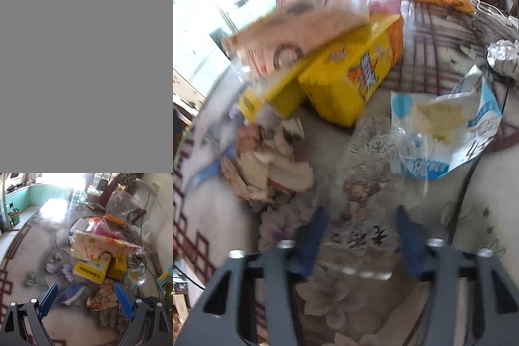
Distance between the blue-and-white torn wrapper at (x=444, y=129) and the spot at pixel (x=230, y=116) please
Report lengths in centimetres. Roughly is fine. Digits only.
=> 28
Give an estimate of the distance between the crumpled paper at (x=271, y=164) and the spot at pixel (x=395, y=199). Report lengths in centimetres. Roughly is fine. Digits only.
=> 9
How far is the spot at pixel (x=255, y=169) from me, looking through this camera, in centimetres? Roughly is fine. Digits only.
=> 12
